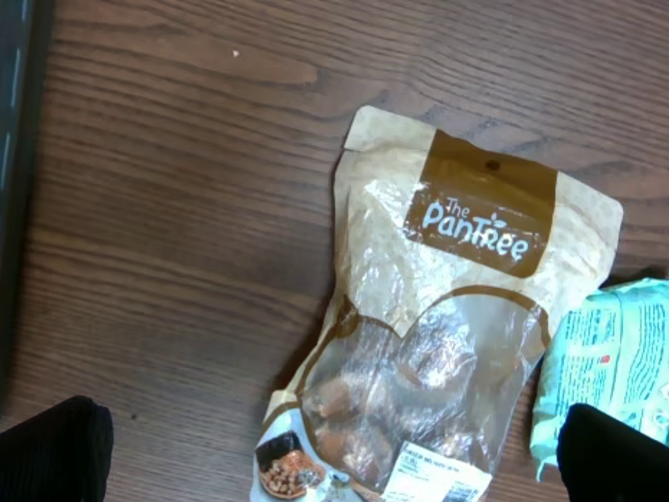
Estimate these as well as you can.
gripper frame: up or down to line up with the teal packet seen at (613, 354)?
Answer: Shift down.
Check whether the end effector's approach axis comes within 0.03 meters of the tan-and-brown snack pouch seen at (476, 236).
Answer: Nope.
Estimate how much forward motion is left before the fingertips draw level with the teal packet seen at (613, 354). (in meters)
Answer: Close to 0.135 meters.
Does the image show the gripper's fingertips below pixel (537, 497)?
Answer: Nope.
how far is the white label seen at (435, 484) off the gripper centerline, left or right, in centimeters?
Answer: Roughly 5.7 centimeters to the right.
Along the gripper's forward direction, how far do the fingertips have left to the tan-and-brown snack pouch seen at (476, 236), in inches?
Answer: It's 5.6 inches.
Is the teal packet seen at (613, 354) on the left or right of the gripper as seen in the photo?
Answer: My answer: right.
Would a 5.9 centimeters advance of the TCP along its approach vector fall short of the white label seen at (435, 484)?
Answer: Yep.
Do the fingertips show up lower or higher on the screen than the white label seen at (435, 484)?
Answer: In the picture, the fingertips appear higher than the white label seen at (435, 484).
